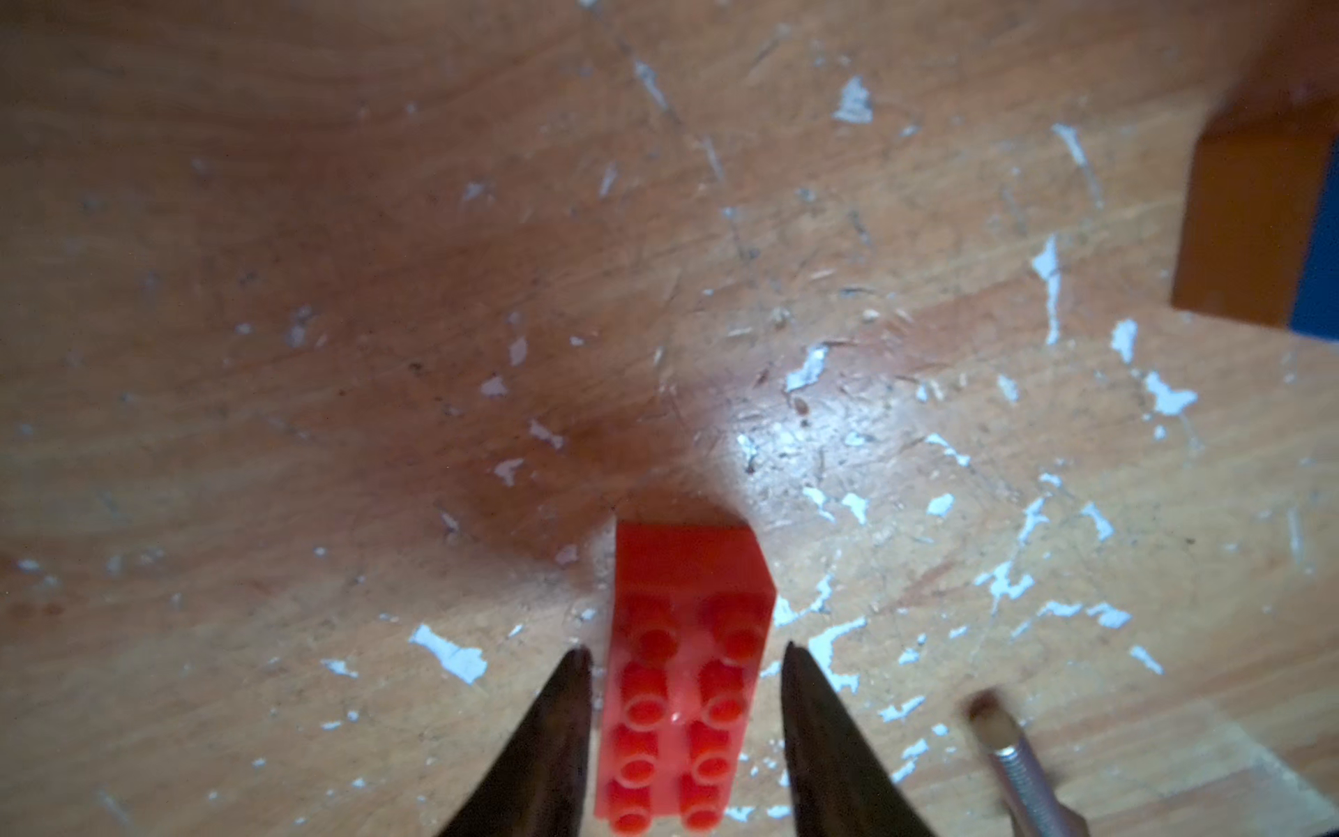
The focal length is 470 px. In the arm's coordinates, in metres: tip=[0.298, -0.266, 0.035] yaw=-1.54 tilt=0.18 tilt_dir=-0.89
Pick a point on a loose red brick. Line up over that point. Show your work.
Loose red brick: pixel (688, 674)
Spot straight below the gripper: (678, 670)
Error right in the picture ~ 0.002 m
Error up in the picture ~ 0.004 m
Picture right, in the arm's axes = (cos(yaw), sin(yaw)) = (cos(-1.54), sin(-1.54)) = (0.031, -1.000)
Picture up, in the arm's axes = (-sin(yaw), cos(yaw)) = (1.000, 0.031)
Move = error right * picture right + error up * picture up = 0.002 * (0.031, -1.000) + 0.004 * (1.000, 0.031) = (0.004, -0.002) m
Target = tip + move = (0.298, -0.266) + (0.004, -0.002) = (0.302, -0.268) m
Length of the move = sqrt(0.004**2 + (-0.002)**2) = 0.004 m
Lined up to begin with (within 0.02 m)? 0.004 < 0.02, so yes
